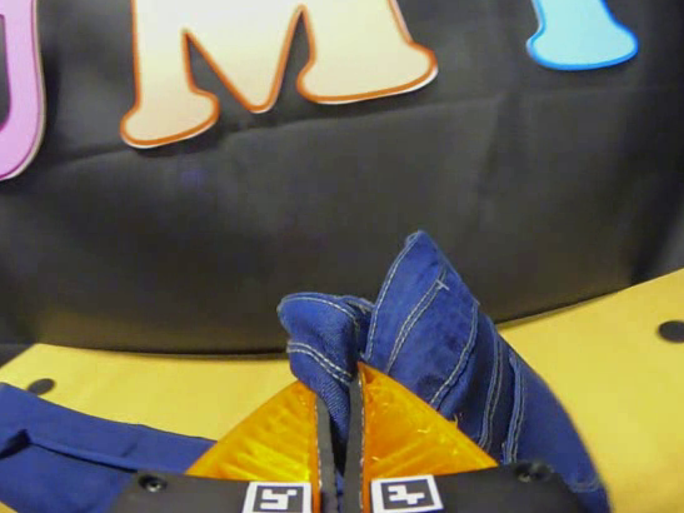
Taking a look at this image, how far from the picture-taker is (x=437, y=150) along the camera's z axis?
15.97 inches

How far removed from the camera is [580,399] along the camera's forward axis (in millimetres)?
334

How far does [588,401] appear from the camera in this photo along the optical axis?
1.076 feet

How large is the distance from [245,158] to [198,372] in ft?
1.067

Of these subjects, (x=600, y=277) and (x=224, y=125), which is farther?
(x=600, y=277)

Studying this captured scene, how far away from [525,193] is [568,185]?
6.1 cm

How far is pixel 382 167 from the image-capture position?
0.412m

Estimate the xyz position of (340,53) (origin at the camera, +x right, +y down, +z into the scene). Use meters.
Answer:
(-0.001, -0.242, 0.373)

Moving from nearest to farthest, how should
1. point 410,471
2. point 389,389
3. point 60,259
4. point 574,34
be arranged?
point 410,471
point 389,389
point 574,34
point 60,259

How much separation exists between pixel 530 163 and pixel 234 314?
0.413 m

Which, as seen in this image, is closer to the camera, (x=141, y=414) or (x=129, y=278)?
(x=141, y=414)

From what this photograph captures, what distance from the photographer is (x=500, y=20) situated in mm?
358

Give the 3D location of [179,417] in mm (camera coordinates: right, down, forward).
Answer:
(-183, 219, 406)

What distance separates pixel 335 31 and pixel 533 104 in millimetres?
242

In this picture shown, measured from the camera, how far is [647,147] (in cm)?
41.1

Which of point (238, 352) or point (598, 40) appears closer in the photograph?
point (598, 40)

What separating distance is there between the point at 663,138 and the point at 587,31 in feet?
0.692

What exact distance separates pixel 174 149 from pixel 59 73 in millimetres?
223

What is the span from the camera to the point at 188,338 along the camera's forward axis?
515 millimetres

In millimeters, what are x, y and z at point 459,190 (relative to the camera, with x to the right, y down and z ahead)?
(130, -79, 421)

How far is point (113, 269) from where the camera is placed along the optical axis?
472mm

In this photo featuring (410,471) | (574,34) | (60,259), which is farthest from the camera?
(60,259)

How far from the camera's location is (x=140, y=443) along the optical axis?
1.098ft
